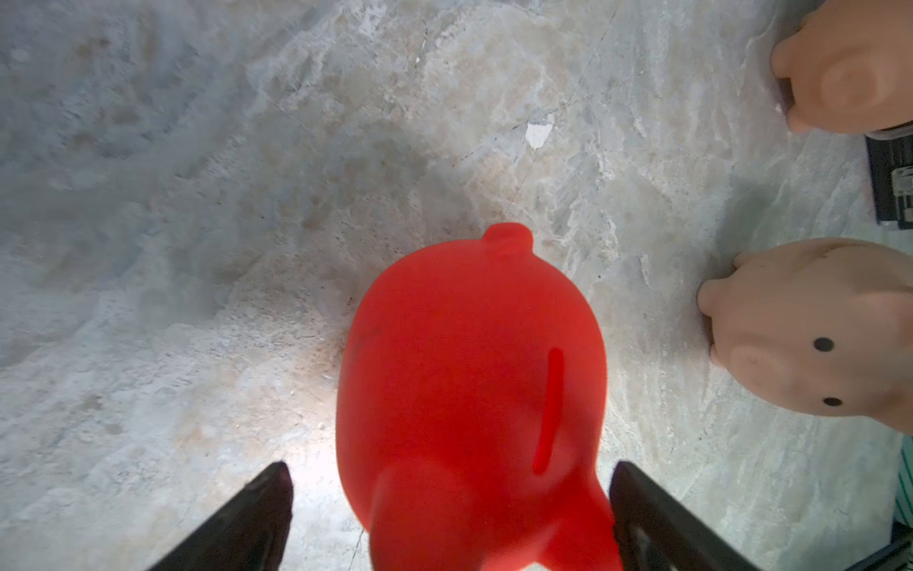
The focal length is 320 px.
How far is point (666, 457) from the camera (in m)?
0.256
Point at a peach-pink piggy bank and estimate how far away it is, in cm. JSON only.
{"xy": [810, 312], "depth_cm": 19.0}
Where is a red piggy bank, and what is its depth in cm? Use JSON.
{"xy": [471, 409], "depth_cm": 8.9}
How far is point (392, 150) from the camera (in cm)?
16.9
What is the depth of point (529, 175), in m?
0.198
